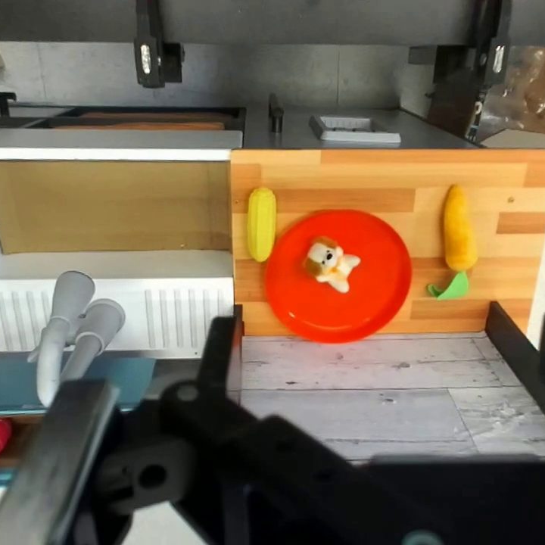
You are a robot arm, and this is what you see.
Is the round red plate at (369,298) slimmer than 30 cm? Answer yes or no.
Yes

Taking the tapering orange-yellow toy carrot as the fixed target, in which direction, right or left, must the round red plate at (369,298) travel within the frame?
Right

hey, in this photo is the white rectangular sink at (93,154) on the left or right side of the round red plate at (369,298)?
Left

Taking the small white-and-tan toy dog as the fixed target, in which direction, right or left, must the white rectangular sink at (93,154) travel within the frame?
Right

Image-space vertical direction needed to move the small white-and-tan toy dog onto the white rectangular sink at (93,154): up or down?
Up

